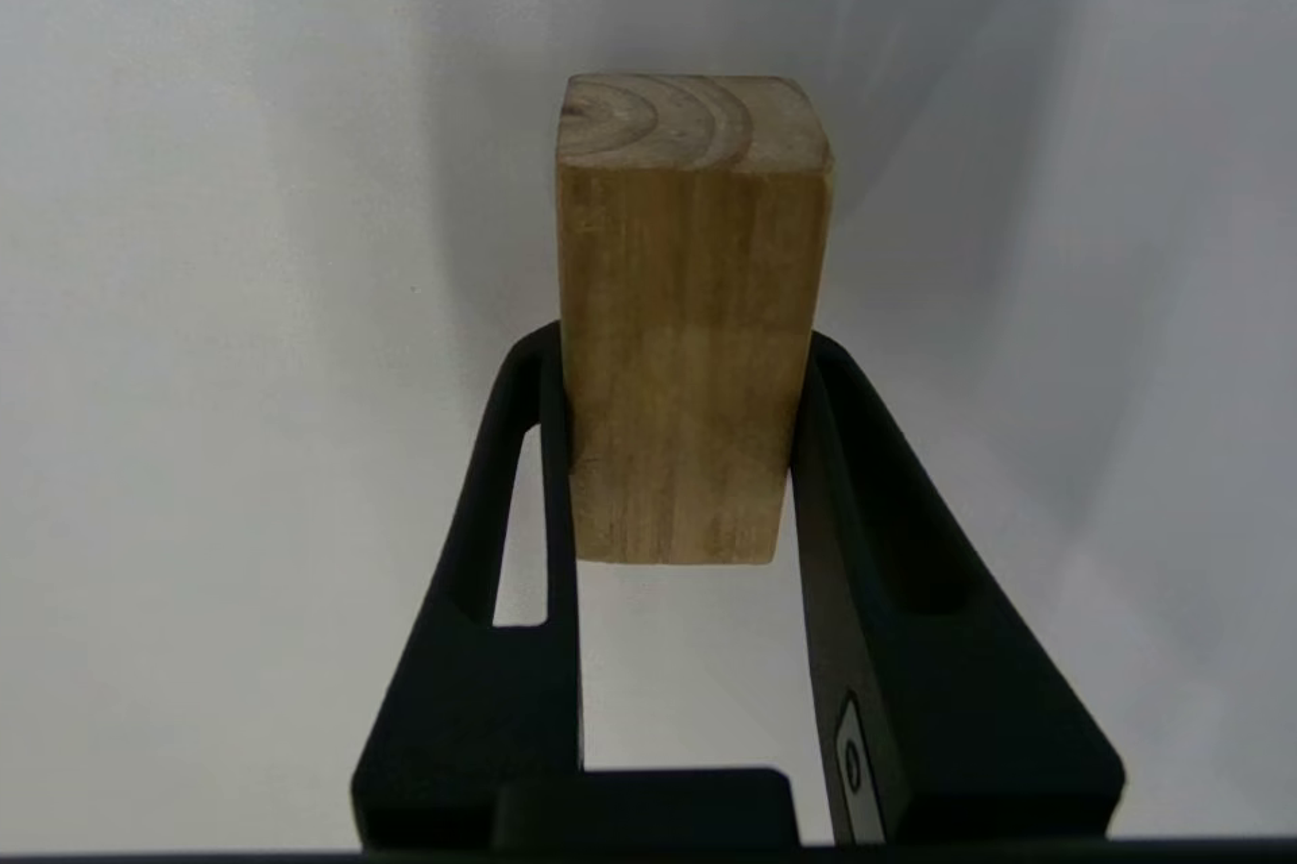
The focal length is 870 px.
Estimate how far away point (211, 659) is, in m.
0.194
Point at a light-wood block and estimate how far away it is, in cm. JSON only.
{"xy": [688, 299], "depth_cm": 9.5}
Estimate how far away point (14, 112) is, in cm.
12.2
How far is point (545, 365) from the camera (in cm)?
10.9
